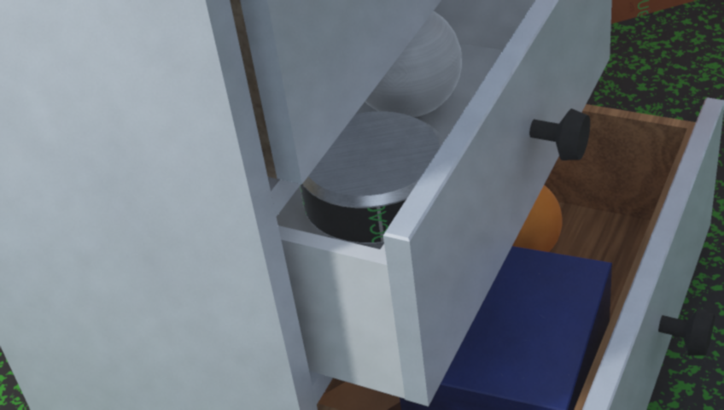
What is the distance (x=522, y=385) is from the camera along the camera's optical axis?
57.4cm

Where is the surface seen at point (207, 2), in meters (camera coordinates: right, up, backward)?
(-0.055, 0.072, -0.394)

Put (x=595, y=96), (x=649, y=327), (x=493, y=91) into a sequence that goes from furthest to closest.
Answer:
(x=595, y=96)
(x=649, y=327)
(x=493, y=91)

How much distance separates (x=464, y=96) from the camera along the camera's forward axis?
71.3cm

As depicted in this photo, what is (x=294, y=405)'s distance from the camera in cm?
53.6

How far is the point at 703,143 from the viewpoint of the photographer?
68.0cm

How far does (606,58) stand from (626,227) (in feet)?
0.429

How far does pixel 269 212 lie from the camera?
18.41 inches

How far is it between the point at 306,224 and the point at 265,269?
15.9cm

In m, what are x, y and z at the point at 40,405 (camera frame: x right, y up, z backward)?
(-0.190, -0.118, -0.657)

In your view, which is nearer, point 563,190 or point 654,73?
point 563,190

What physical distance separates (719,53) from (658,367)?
39.1 cm

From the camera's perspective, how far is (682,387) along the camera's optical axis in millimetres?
693

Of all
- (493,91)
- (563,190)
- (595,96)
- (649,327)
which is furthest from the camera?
(595,96)

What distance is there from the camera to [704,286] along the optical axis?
0.756 metres

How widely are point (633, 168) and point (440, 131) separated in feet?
0.525

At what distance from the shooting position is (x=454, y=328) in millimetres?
538

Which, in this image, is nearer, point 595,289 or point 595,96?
point 595,289

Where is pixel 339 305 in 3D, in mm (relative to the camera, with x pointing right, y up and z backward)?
(-10, -46, -509)

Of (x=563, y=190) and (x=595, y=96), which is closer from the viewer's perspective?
(x=563, y=190)

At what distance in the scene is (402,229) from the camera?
1.518 feet

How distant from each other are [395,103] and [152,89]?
25.5 cm

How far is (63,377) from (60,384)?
0.41 inches
